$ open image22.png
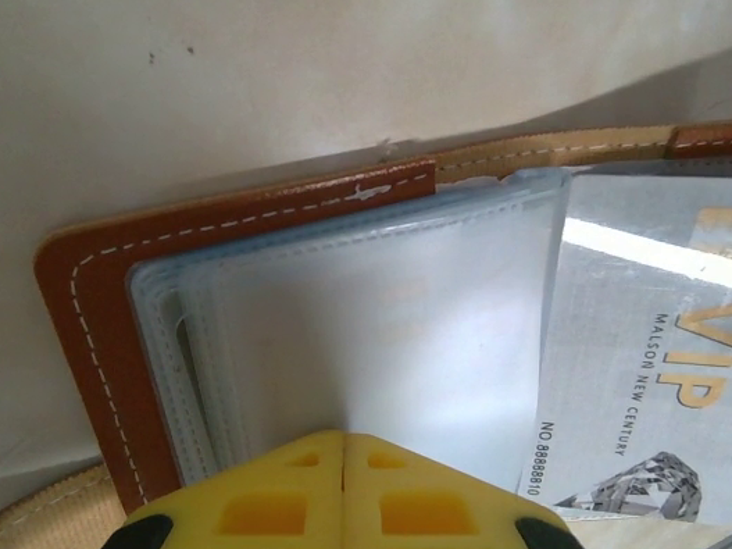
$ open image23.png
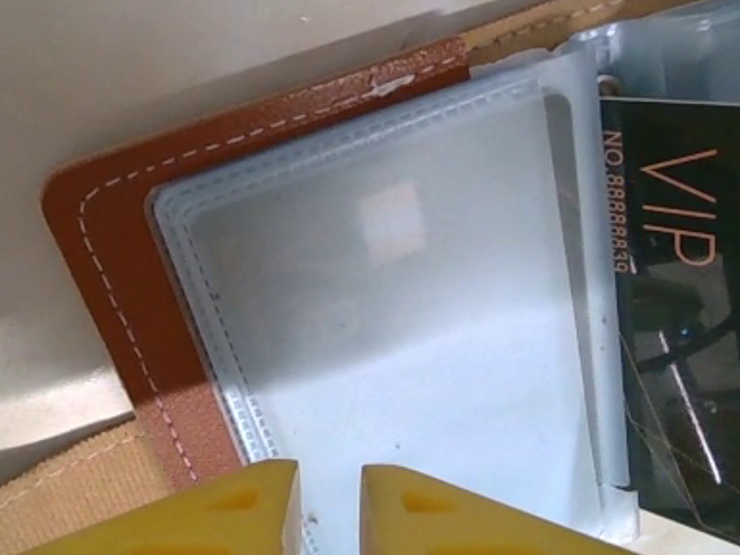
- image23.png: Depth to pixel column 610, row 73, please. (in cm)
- about 10.5 centimeters
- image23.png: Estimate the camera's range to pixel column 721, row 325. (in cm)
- about 11.1 centimeters
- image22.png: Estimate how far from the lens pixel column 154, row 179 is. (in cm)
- about 7.0 centimeters
